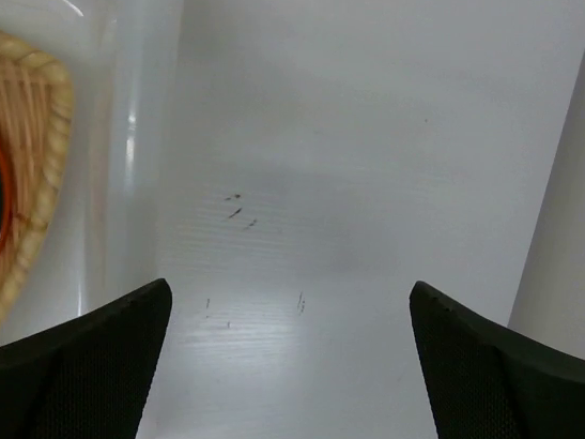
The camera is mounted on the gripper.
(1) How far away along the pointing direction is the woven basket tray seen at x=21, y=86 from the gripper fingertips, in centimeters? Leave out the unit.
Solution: 9.1
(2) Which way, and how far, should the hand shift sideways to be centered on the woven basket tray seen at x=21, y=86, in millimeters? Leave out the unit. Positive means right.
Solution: -124
